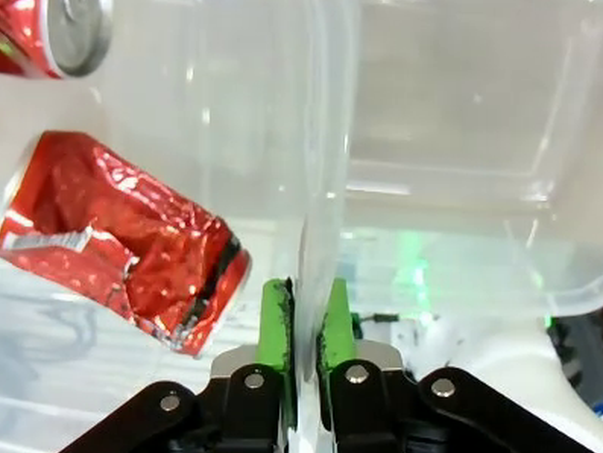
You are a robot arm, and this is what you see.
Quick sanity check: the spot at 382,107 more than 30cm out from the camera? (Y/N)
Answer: Y.
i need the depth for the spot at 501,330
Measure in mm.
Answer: About 480mm.
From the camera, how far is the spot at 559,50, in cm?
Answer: About 33.6cm.
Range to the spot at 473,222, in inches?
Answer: About 16.4in.
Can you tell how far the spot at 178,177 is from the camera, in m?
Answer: About 0.364m.
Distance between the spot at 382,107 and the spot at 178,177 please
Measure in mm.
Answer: About 145mm.
